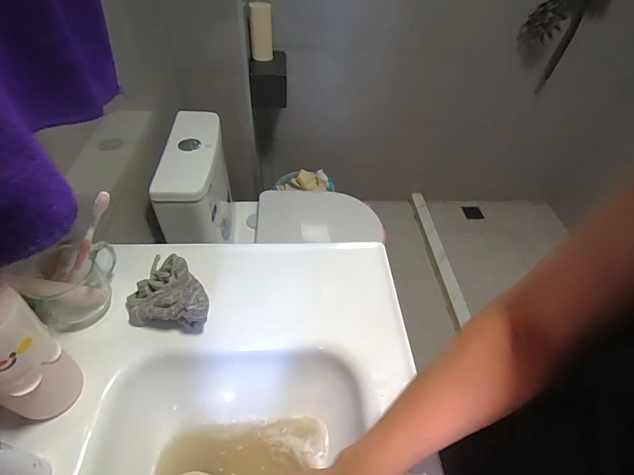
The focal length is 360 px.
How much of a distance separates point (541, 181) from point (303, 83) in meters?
1.326

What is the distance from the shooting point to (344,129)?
4.908 ft

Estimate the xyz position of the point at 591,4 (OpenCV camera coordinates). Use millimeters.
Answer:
(878, -747, 1141)

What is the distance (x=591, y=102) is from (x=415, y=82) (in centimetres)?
80.0

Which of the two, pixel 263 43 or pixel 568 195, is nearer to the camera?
pixel 263 43

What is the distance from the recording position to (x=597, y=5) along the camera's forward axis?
1148 mm

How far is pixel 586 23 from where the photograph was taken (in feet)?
3.917

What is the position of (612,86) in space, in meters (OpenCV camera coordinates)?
(1.195, -0.611, 1.442)

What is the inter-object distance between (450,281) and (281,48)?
1.124m

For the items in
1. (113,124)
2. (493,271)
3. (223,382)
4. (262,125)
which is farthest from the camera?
(493,271)

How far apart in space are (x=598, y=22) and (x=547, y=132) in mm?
495

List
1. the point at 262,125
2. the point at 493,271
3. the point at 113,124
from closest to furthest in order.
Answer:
the point at 113,124, the point at 262,125, the point at 493,271

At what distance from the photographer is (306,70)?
1.301 metres

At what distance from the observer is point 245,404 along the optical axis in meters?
0.506

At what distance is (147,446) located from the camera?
466 millimetres

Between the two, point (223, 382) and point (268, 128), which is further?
point (268, 128)

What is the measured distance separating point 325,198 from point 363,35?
0.759m

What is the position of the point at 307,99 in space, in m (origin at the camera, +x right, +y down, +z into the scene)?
(-0.034, -0.504, 1.305)

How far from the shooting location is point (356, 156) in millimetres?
1633

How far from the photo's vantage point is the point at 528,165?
1.756 metres

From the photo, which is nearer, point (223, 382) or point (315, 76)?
point (223, 382)

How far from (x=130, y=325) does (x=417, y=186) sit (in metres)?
1.571

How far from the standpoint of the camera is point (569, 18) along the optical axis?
3.811 feet
